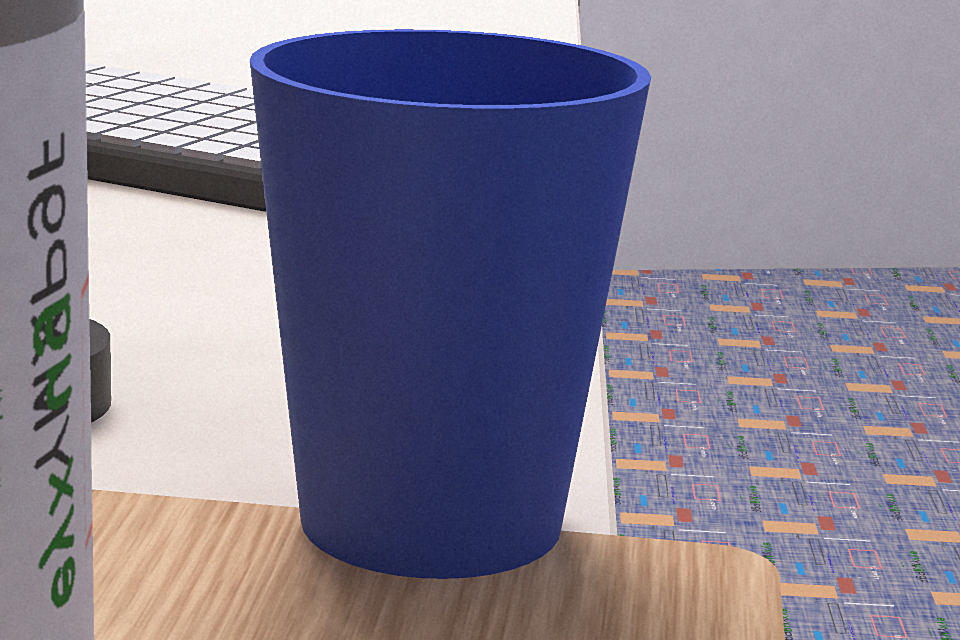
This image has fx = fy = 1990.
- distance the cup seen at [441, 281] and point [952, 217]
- 3.8m
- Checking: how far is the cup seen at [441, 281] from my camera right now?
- 0.4m
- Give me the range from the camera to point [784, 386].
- 3.4m
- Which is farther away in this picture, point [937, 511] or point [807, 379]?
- point [807, 379]
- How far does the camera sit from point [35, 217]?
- 0.2m
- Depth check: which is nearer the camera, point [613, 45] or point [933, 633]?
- point [933, 633]
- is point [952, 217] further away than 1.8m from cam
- yep
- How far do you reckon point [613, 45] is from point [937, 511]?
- 1.3m
